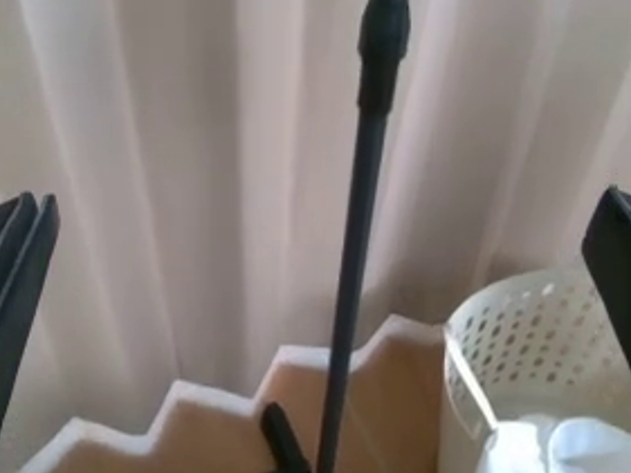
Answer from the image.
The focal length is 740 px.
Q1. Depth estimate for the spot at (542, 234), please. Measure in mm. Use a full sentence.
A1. The spot at (542, 234) has a depth from the camera of 1269 millimeters.

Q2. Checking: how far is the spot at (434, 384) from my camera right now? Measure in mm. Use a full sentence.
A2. Measured from the camera, the spot at (434, 384) is 1292 millimeters away.

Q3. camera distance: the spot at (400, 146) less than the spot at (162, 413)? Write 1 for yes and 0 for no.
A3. 1

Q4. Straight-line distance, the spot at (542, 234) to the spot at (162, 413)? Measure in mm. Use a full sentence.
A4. From the spot at (542, 234) to the spot at (162, 413) it is 704 millimeters.

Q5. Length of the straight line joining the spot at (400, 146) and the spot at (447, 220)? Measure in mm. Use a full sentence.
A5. The direct distance between the spot at (400, 146) and the spot at (447, 220) works out to 213 millimeters.

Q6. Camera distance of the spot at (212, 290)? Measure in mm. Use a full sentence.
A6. The camera sees the spot at (212, 290) at a depth of 1051 millimeters.

